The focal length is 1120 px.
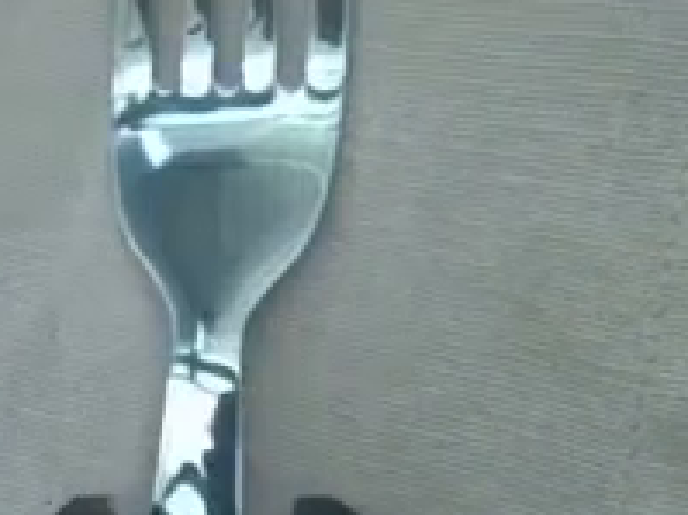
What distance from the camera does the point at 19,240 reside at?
10.7cm

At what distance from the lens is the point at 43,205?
107 mm

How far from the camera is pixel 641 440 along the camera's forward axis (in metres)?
0.098

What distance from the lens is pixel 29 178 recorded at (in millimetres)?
108

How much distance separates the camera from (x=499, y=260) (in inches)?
4.10

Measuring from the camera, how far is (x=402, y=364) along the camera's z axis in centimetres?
10.4

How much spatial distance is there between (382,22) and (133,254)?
0.031m

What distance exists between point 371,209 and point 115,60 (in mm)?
29

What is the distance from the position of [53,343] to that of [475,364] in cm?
3.9

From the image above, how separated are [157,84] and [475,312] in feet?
0.121

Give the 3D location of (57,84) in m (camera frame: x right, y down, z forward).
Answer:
(-0.028, -0.017, 0.110)

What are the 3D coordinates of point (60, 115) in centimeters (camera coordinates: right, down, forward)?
(-2.8, -1.4, 10.9)

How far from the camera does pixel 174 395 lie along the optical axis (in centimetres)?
10.4

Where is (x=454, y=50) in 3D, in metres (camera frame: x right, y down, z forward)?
(0.009, -0.018, 0.107)

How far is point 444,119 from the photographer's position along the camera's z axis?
107 millimetres

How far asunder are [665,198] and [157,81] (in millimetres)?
46

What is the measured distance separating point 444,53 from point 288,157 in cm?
1.6

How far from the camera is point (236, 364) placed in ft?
0.342
